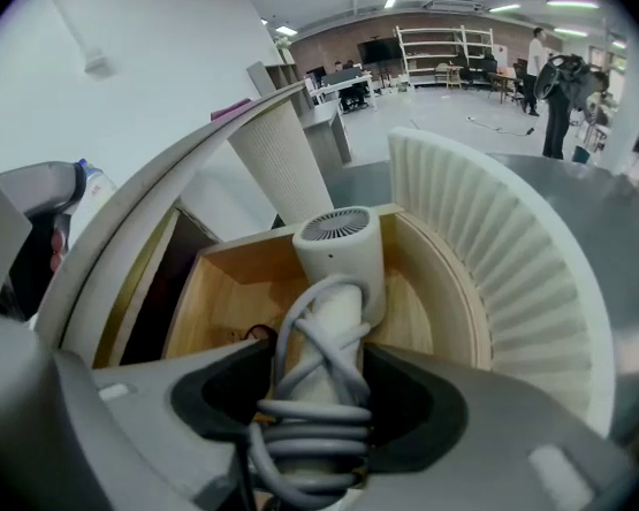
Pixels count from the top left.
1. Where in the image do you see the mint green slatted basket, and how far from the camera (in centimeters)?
not in this picture
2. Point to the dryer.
<339, 244>
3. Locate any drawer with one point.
<217, 298>
